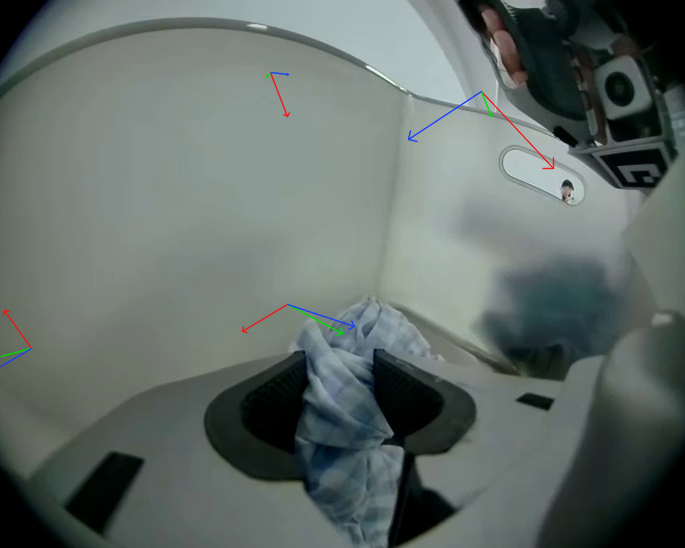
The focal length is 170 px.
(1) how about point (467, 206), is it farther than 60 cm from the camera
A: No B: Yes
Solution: A
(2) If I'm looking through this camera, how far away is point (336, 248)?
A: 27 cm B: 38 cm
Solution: B
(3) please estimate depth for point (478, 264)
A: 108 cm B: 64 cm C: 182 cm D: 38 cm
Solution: D
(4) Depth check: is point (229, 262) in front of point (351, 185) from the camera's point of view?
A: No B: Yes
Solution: B
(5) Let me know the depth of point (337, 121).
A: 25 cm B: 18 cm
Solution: A
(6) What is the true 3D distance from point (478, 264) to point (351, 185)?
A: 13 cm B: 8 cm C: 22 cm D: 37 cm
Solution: D
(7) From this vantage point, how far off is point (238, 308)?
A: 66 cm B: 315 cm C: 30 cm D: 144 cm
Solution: C
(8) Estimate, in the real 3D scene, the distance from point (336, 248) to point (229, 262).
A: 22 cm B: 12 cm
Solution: A
